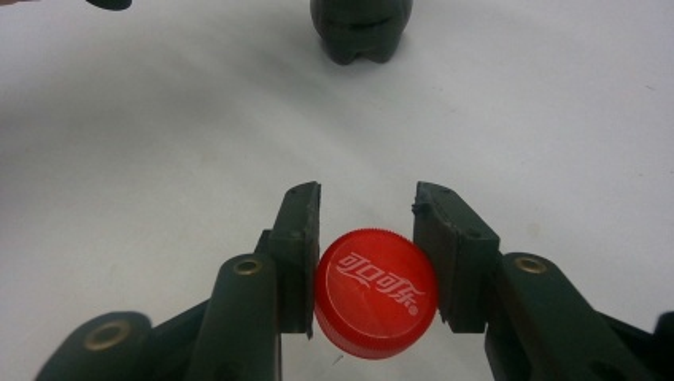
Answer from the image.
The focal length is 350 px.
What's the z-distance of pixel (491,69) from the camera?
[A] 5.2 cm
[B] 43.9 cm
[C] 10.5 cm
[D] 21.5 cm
D

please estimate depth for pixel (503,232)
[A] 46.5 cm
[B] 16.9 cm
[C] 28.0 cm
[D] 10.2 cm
B

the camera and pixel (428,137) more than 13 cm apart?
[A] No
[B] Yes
B

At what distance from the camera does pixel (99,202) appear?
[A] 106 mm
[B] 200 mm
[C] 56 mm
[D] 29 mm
B

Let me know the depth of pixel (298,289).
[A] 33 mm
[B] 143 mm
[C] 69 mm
C

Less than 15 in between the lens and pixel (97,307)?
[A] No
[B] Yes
B

